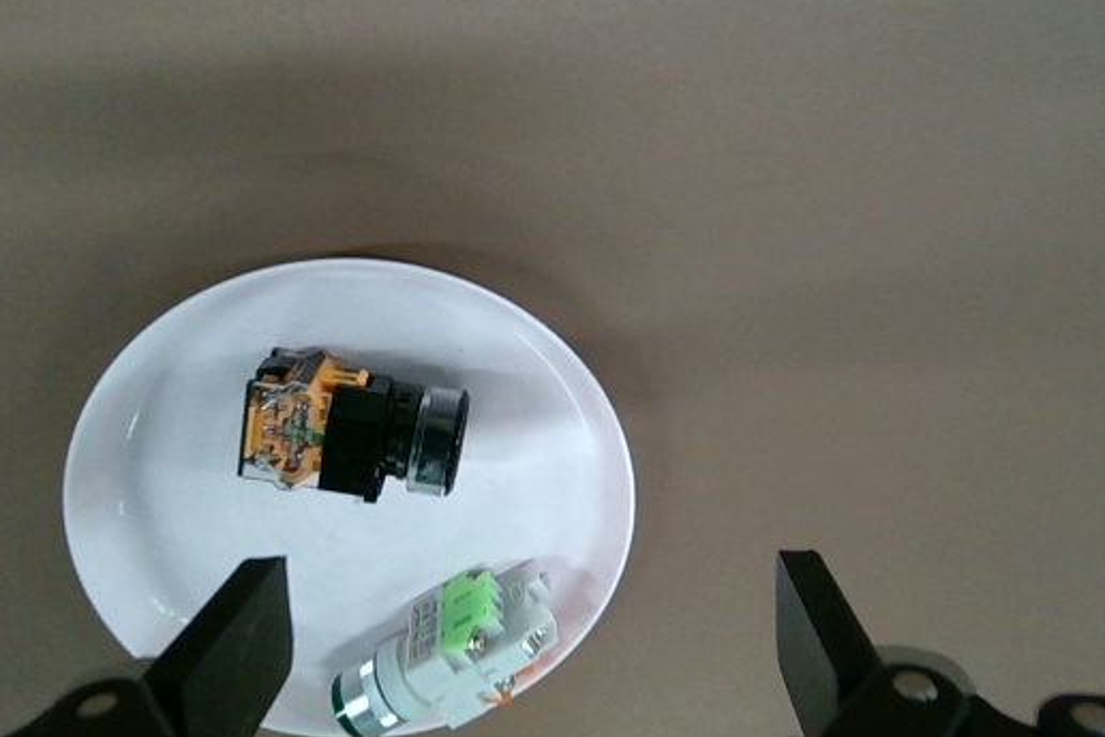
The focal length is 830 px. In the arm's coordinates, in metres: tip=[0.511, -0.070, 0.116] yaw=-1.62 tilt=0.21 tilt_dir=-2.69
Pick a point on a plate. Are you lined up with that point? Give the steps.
Plate: at (161, 519)
Where the gripper would land: (514, 342)
Error right in the image ≈ -0.123 m
Error up in the image ≈ -0.060 m
Image right, in the arm's axes = (cos(yaw), sin(yaw)) = (cos(-1.62), sin(-1.62)) = (-0.049, -0.999)
Image up, in the arm's axes = (-sin(yaw), cos(yaw)) = (0.999, -0.049)
Move = error right * image right + error up * image up = -0.123 * (-0.049, -0.999) + (-0.060) * (0.999, -0.049) = (-0.054, 0.126) m
Target = tip + move = (0.511, -0.070) + (-0.054, 0.126) = (0.457, 0.056) m
Distance to move = sqrt((-0.054)^2 + 0.126^2) = 0.137 m
Lined up (within 0.02 m)? 0.137 >= 0.02, so no
